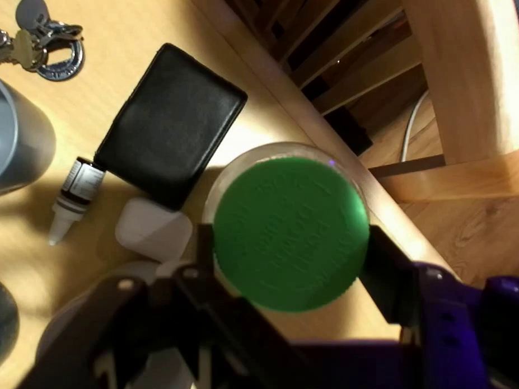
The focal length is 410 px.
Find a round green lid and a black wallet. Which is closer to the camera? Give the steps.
Round green lid: at (291, 225), depth ≈ 15.7 cm
Black wallet: at (182, 108), depth ≈ 32.2 cm
Comparison: 15.7 < 32.2
Answer: round green lid
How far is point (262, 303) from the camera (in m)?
0.161
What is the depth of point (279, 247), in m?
0.159
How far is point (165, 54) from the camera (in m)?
0.322
